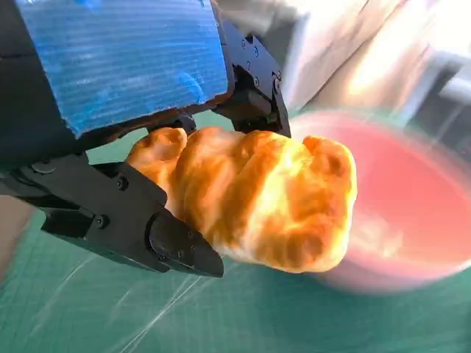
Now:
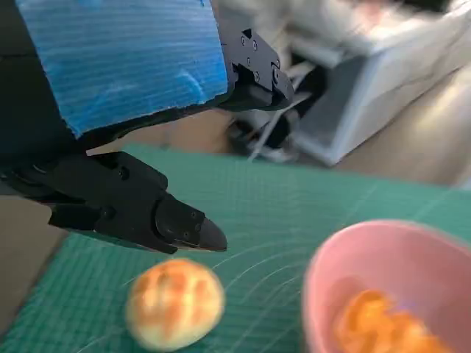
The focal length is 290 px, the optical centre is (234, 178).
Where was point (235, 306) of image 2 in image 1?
hidden
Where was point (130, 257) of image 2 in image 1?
hidden
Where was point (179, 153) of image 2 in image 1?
hidden
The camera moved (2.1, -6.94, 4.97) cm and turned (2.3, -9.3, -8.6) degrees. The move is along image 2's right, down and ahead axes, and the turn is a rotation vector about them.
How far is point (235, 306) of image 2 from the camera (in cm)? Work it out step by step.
In image 1: hidden, so can't triangulate
Estimated depth ≈ 27.8 cm
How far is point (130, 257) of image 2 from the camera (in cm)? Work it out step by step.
In image 1: hidden, so can't triangulate
Estimated depth ≈ 29.9 cm
